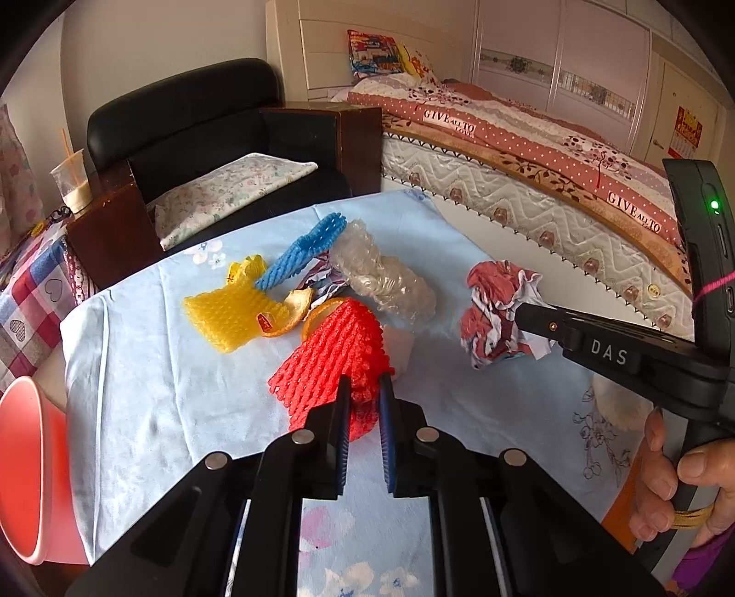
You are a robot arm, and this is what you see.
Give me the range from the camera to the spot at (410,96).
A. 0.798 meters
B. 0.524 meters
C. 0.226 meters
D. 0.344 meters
A

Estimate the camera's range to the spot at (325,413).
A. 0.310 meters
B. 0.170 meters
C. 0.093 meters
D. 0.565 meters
C

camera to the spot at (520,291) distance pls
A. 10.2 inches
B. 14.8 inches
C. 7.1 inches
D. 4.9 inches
C

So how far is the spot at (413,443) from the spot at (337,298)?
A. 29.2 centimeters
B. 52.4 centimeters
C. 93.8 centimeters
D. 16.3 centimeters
D

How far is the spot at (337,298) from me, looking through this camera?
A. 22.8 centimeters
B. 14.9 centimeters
A

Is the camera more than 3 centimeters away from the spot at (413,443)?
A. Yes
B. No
A

